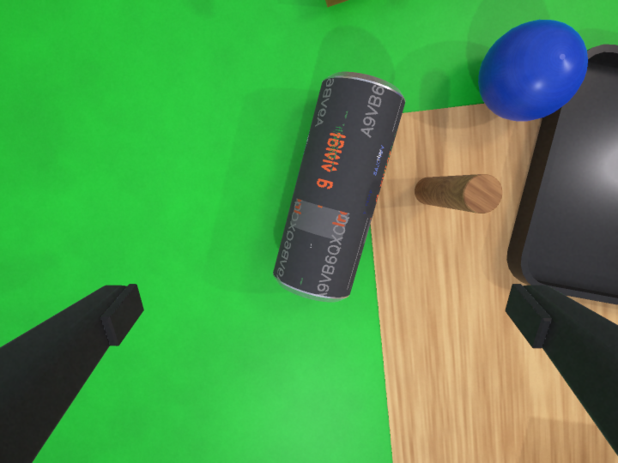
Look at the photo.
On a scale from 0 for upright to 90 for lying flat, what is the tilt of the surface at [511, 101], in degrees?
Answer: approximately 25 degrees
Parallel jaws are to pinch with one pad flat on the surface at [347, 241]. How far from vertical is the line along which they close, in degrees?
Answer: approximately 27 degrees
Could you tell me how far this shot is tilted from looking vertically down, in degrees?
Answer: approximately 8 degrees
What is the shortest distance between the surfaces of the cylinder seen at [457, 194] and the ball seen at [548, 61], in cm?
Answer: approximately 5.0 centimetres
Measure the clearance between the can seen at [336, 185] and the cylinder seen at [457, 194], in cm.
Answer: approximately 2.9 centimetres
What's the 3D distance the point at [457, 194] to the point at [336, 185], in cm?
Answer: approximately 6.4 centimetres
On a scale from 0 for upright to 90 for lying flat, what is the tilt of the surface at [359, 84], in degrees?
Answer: approximately 77 degrees
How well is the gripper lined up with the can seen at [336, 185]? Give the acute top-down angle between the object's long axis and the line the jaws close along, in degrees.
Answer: approximately 75 degrees
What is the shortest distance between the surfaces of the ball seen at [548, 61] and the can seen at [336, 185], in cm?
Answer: approximately 5.0 centimetres
